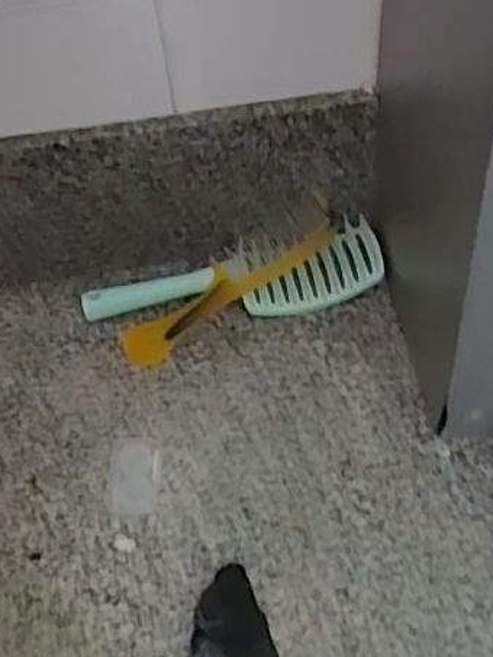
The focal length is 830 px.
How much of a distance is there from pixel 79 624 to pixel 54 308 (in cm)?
27.3

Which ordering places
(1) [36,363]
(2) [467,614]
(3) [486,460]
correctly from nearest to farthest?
1. (2) [467,614]
2. (3) [486,460]
3. (1) [36,363]

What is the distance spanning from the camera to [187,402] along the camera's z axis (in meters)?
0.646

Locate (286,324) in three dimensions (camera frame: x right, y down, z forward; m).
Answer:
(0.033, -0.004, 0.692)

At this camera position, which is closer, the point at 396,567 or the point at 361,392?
the point at 396,567

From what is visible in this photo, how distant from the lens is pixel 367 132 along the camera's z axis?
668 millimetres

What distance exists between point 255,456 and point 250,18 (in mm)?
325

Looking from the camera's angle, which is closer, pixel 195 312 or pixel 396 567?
pixel 396 567

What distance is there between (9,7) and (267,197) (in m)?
0.256

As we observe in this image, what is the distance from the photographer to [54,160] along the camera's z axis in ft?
2.093

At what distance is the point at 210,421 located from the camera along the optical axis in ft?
2.087

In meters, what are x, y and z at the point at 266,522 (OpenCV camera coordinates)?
(0.013, 0.135, 0.584)

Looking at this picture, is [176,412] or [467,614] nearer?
[467,614]

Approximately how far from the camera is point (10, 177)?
0.643m

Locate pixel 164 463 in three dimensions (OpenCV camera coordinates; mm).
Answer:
(-61, 99, 611)

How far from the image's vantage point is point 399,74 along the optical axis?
65.9 centimetres

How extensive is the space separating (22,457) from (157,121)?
27.7 cm

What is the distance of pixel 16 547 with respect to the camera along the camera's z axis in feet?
1.904

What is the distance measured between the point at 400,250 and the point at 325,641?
347 millimetres

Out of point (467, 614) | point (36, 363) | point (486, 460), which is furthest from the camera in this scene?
point (36, 363)

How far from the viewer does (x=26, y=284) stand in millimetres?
730

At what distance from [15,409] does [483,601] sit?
1.213ft

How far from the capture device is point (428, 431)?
619 mm
